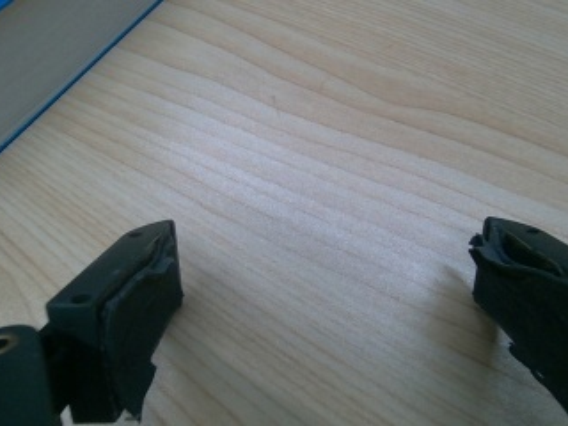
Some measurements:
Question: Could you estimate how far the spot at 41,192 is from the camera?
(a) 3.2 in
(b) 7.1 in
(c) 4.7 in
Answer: (c)

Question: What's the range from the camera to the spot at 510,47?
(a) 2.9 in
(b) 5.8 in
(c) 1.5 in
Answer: (b)

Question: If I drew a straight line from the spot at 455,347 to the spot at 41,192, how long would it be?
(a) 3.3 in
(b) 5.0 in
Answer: (b)

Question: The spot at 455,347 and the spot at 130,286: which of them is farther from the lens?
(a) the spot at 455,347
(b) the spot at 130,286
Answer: (a)

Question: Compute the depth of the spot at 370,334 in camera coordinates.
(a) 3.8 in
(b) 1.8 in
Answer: (a)

